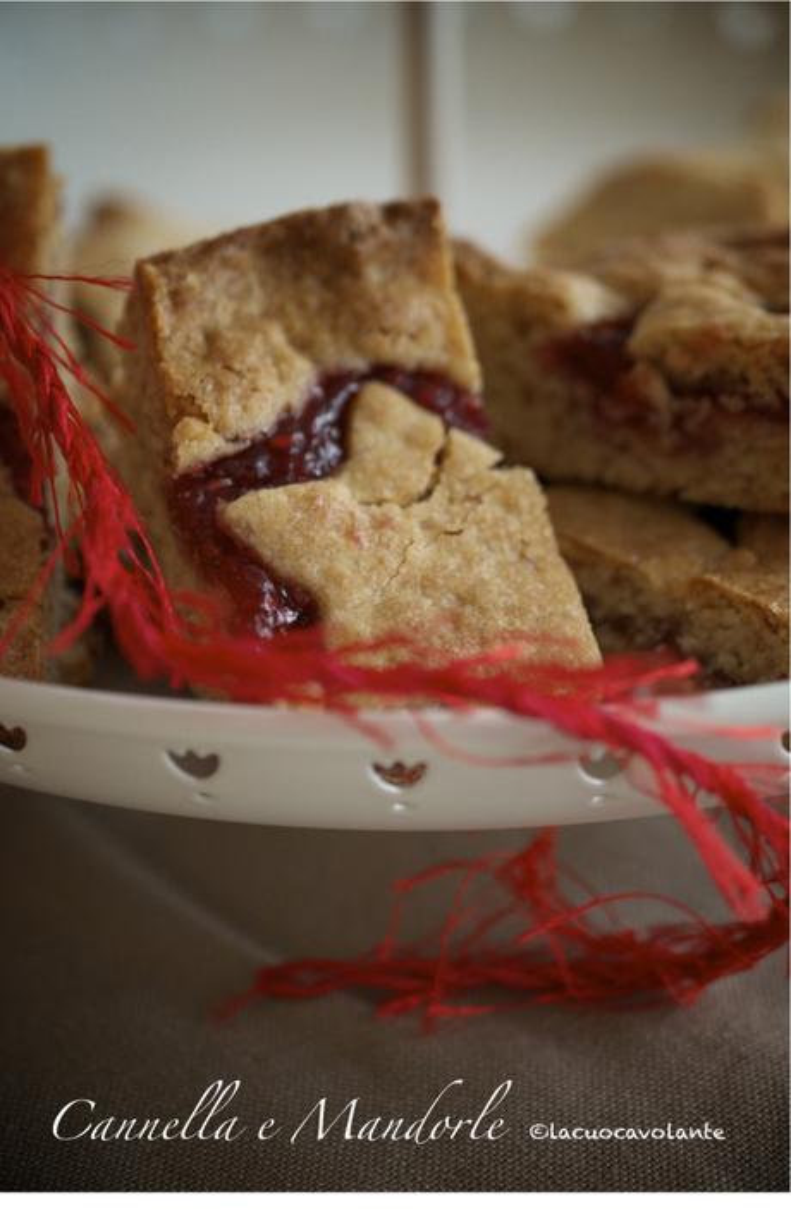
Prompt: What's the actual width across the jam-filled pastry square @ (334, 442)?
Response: 0.045 m

